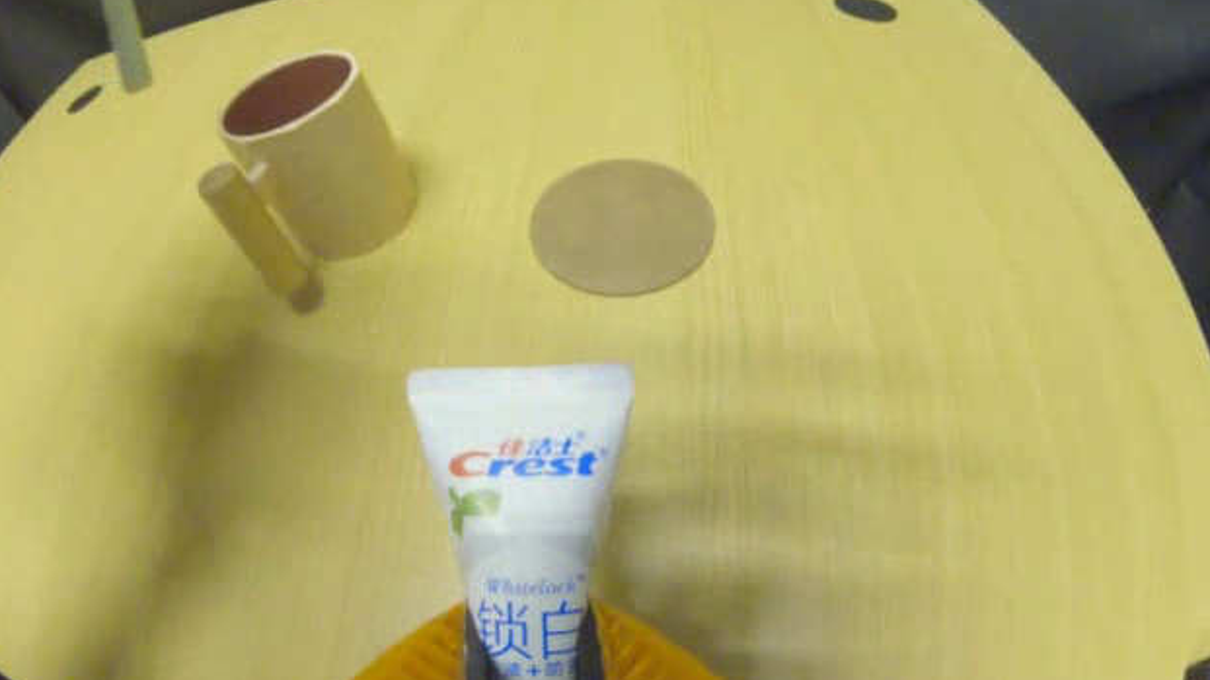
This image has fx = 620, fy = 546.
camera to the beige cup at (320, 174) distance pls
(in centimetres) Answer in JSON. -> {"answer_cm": 25.2}
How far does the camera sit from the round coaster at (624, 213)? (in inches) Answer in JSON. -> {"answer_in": 11.5}
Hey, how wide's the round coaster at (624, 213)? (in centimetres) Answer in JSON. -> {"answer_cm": 8.8}
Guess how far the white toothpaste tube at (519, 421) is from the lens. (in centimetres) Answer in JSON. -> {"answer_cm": 12.9}
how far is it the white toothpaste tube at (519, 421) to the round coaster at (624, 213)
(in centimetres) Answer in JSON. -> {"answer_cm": 19.0}
